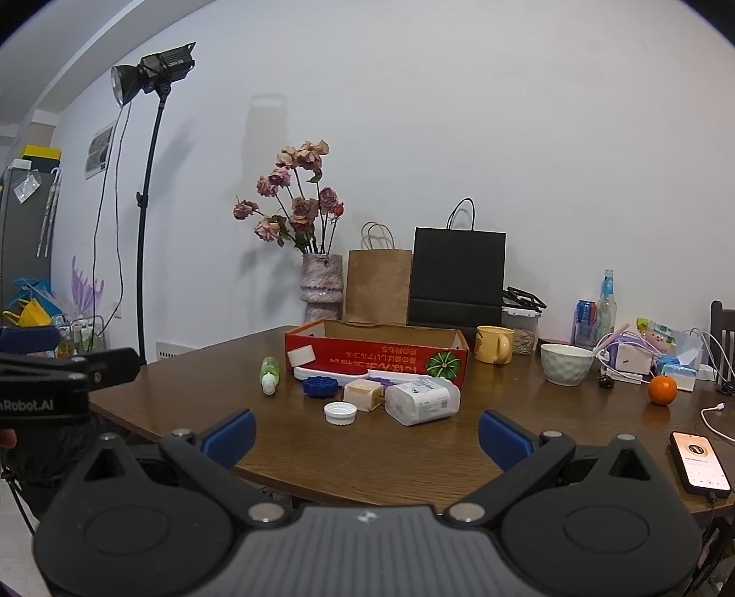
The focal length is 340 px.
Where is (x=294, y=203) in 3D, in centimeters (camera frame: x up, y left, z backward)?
(35.6, 20.8, -89.3)

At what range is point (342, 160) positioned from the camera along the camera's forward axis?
105.0cm

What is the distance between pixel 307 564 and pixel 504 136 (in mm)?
1146

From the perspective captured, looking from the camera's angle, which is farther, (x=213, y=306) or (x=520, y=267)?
(x=213, y=306)

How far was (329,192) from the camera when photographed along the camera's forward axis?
88.7cm

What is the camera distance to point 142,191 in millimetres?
1354

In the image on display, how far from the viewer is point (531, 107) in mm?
835

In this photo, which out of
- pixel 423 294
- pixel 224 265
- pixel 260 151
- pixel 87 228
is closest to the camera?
pixel 423 294

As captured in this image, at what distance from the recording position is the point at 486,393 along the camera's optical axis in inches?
22.16

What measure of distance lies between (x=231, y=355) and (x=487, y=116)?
101.7 centimetres

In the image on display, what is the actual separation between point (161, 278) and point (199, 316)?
1.011ft

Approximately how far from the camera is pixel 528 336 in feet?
2.85

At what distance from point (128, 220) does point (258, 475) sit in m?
1.76

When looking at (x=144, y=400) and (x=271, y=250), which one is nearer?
(x=144, y=400)

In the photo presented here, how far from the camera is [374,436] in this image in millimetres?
394

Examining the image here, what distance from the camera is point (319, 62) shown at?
39.79 inches

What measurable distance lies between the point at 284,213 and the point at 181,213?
0.56m

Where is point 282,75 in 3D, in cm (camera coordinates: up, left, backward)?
(103.1, 34.6, -105.9)

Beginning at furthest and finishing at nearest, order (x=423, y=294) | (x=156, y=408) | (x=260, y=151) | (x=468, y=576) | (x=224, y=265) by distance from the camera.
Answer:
(x=224, y=265) > (x=260, y=151) > (x=423, y=294) > (x=156, y=408) > (x=468, y=576)

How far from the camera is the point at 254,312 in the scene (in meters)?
1.24

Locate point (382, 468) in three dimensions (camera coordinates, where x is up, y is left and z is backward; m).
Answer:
(-0.138, -0.014, -0.325)

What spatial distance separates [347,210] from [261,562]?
1.12 metres

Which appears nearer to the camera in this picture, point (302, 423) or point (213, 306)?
point (302, 423)
